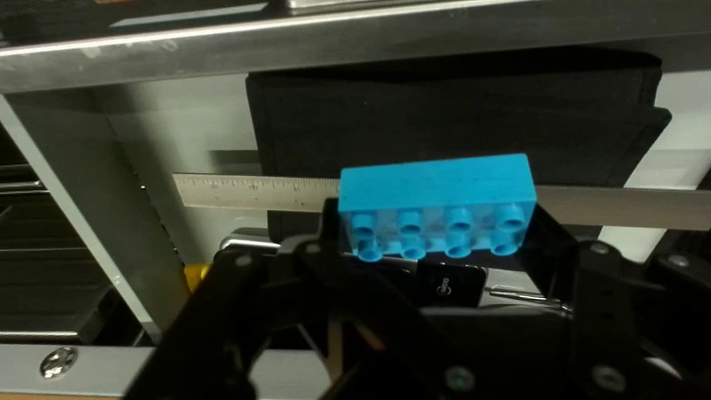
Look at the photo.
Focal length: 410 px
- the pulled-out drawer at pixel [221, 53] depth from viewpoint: 7.0 inches
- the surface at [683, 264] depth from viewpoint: 4.4 inches
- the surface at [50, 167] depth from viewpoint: 9.0 inches
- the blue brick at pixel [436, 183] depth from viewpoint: 5.6 inches
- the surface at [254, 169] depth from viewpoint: 11.1 inches
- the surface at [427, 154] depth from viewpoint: 8.8 inches
